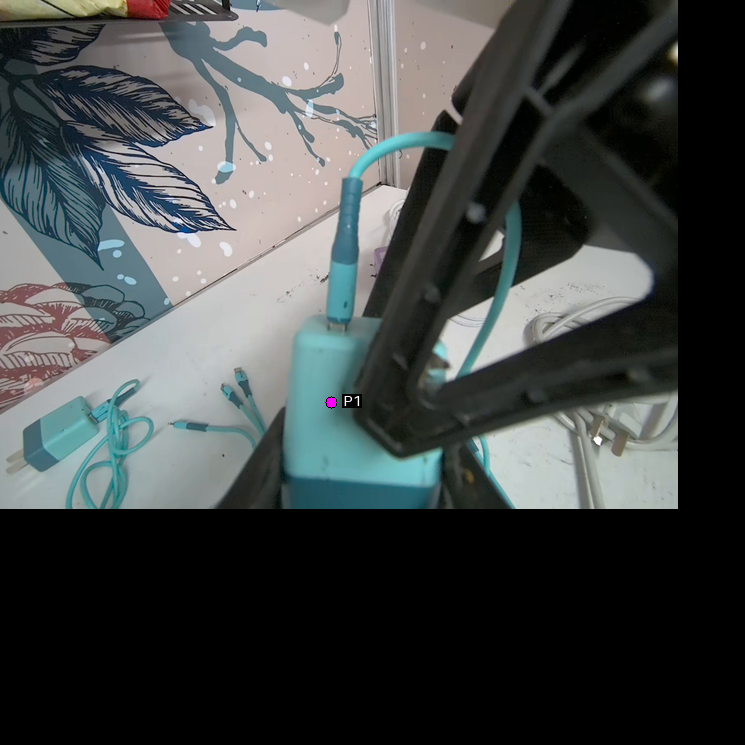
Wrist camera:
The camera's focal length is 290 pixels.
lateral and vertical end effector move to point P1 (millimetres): left 6, up 26
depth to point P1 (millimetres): 70
